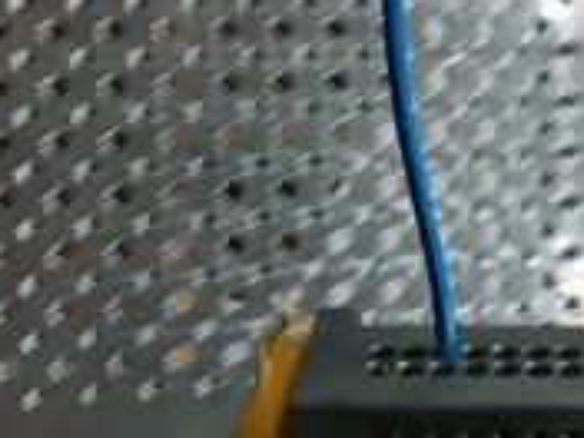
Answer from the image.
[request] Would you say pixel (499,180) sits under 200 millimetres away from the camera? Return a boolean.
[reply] False
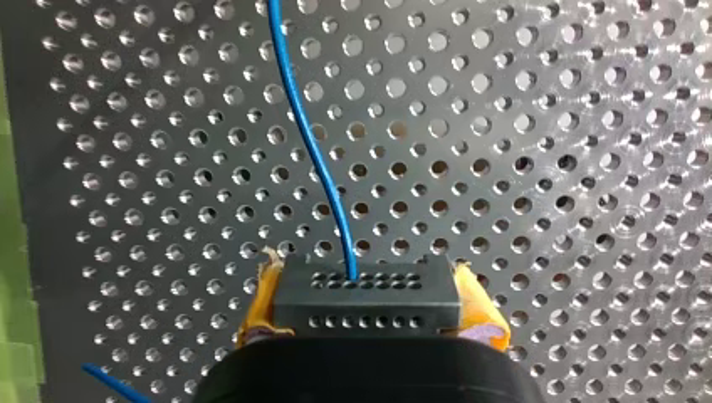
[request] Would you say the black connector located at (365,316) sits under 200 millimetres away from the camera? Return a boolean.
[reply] True
